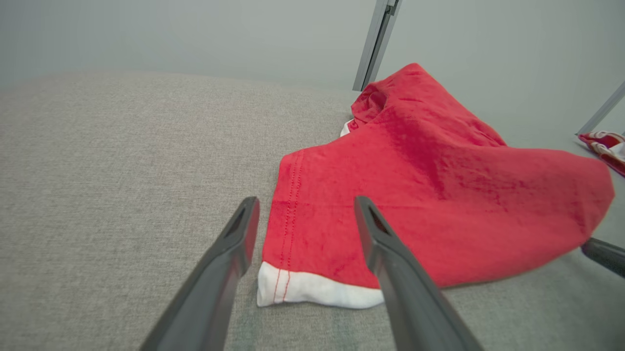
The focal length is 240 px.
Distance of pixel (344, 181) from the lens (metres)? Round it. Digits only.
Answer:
0.19
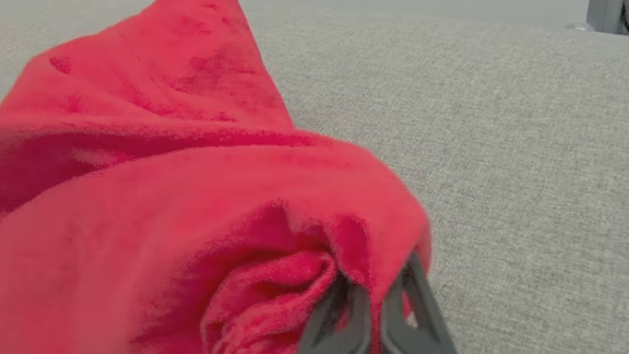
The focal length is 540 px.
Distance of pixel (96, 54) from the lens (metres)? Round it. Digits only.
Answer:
0.19
